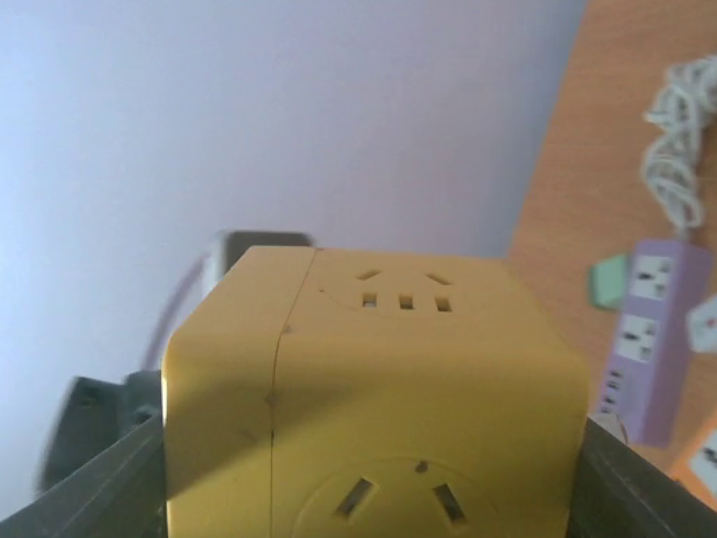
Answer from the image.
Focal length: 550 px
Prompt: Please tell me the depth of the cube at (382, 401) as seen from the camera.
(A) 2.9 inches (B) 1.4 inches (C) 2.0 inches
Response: (A)

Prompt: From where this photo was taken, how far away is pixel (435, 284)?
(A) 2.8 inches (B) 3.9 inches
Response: (B)

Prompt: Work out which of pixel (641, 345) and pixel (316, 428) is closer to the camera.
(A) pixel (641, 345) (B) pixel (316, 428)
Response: (B)

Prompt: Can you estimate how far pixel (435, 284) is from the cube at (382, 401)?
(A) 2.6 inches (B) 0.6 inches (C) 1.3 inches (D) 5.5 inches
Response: (C)

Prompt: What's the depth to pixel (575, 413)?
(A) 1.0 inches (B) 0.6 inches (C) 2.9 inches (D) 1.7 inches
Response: (C)

